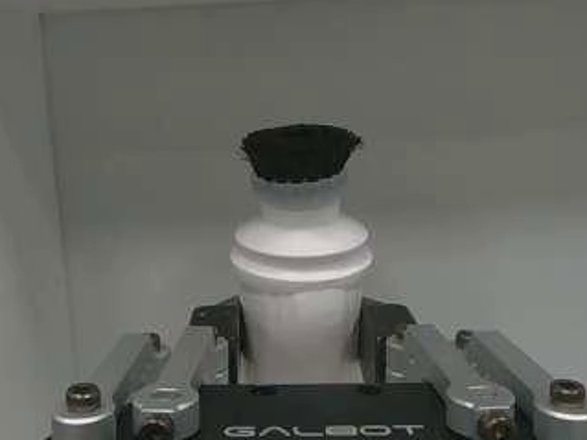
How far is it from the spot at pixel x=471, y=21 over to the smooth white facial cleanser at x=299, y=277? Reply in plain English.
=> Straight line: 12.8 cm.
Distance from the spot at pixel x=83, y=39 to the spot at pixel x=105, y=43? Reply in plain English.
=> 0.8 cm
Estimate how far from the lens the smooth white facial cleanser at x=299, y=277 is. Reply in plain English.
=> The depth is 19.6 cm.
Is the gap between the camera and the spot at pixel x=471, y=21 smaller than 10 cm?
=> Nope
How far does the camera sit from the spot at pixel x=324, y=347? Reply in plain English.
=> 20.5 cm.
Is the spot at pixel x=490, y=315 in front of the spot at pixel x=37, y=70, as seen from the camera?
=> Nope
